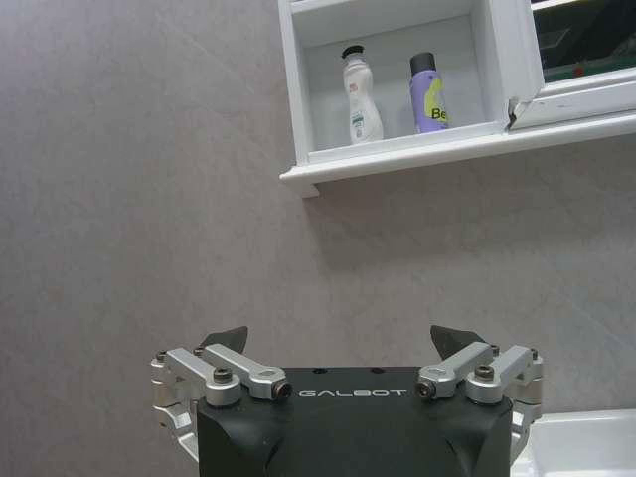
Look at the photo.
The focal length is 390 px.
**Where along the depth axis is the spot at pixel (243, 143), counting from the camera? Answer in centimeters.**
64.5 cm

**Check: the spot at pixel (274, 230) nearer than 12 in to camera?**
no

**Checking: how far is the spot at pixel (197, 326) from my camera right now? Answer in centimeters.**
65.1 cm

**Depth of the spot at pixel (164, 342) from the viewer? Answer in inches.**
26.0 in

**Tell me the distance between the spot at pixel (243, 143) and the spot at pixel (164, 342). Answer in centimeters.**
36.2 cm

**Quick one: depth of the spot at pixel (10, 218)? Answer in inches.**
28.0 in

